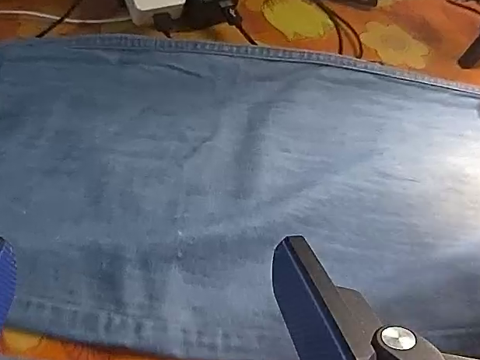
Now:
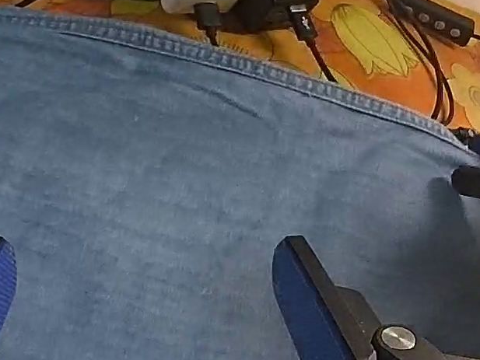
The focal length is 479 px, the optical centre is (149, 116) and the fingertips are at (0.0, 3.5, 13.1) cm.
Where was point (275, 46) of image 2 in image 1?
[217, 34]
